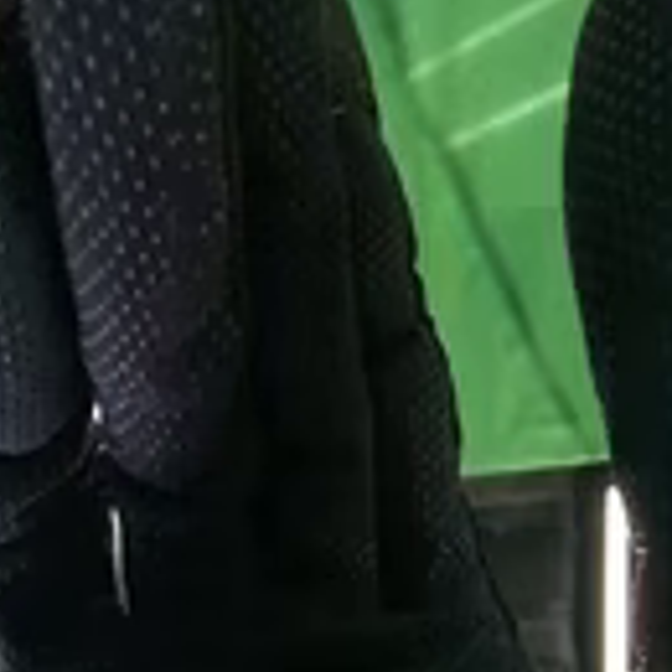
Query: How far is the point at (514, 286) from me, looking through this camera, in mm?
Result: 1441 mm
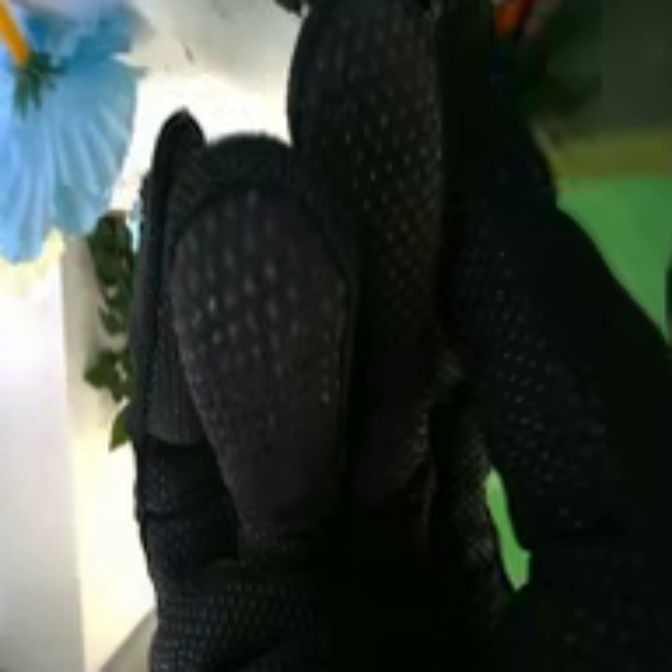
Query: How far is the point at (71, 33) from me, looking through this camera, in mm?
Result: 94 mm
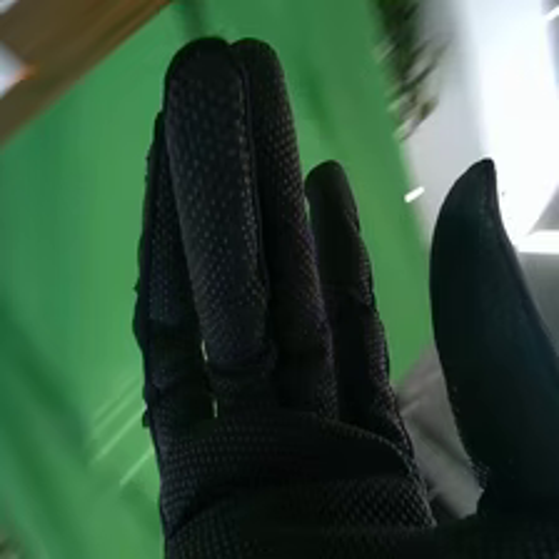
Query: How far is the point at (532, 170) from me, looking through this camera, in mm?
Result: 3497 mm
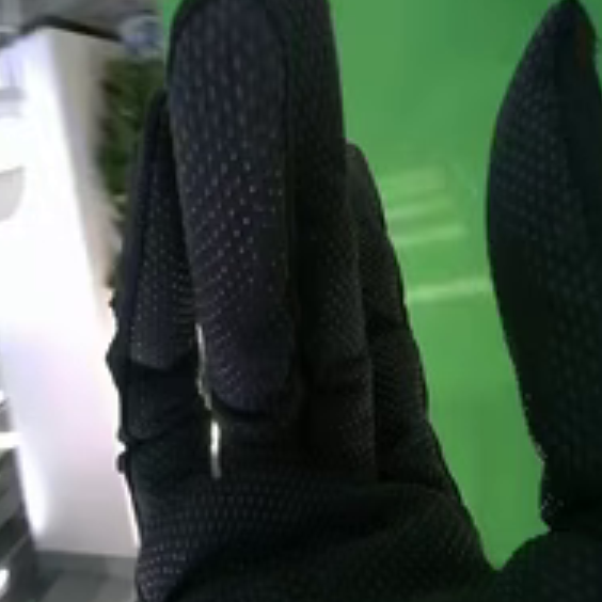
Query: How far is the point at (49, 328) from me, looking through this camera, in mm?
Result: 2889 mm
